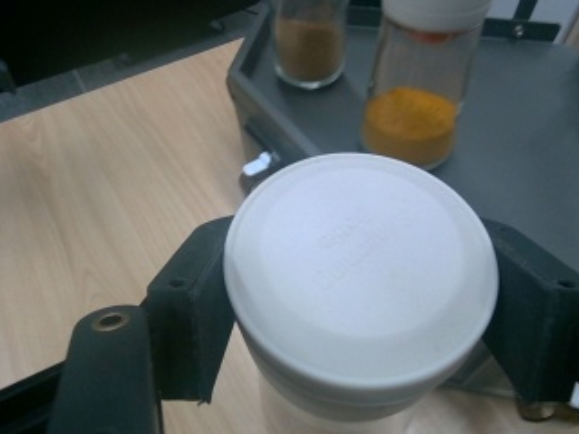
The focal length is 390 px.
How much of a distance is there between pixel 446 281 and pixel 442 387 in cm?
29.1

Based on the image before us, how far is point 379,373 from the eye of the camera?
0.072 metres

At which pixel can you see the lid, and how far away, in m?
(360, 272), 0.086 m

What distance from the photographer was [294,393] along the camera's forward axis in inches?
3.26

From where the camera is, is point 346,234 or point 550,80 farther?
point 550,80

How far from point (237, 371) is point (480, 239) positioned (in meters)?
0.303

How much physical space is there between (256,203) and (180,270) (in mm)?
29

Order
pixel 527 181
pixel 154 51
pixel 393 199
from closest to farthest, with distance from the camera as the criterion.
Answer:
pixel 393 199 → pixel 527 181 → pixel 154 51

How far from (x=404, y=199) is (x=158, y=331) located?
6.4cm

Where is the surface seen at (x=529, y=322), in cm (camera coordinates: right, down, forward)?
(4.8, 2.1, 7.5)

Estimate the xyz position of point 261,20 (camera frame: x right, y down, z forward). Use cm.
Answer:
(-2.8, -20.3, 41.0)

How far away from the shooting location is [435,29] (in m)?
0.203

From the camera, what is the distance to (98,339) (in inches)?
2.59

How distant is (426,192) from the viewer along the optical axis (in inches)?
3.98

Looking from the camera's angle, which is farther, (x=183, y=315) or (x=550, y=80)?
(x=550, y=80)

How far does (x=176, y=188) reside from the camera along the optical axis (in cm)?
48.4

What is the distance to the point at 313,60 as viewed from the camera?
0.334m

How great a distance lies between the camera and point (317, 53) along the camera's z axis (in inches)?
12.98
